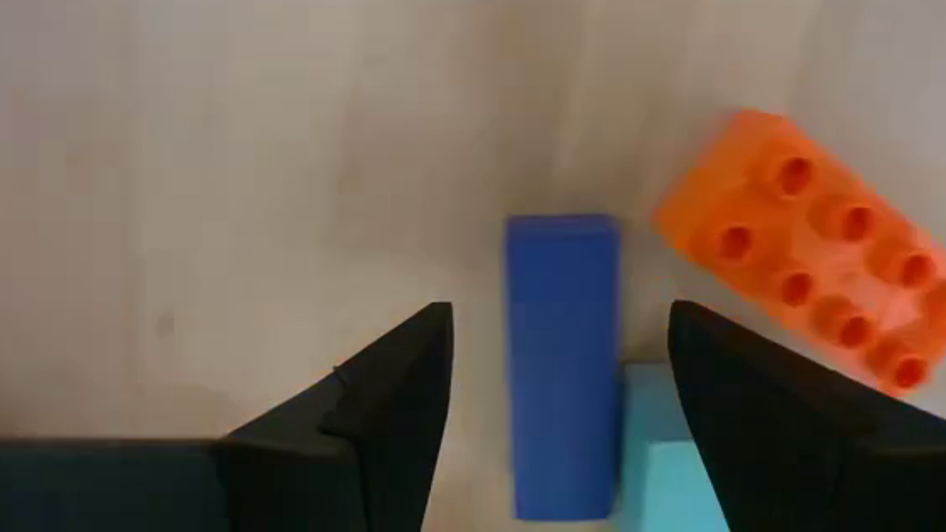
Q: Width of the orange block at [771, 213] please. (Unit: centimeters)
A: It measures about 3.2 cm.
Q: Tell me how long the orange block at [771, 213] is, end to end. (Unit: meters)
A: Roughly 0.068 m.
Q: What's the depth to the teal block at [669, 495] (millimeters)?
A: Looks like 122 mm.
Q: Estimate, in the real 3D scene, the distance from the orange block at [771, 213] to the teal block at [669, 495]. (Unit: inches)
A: I'd say 2.6 in.
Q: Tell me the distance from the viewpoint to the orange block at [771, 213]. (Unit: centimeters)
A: Close to 11.4 cm.
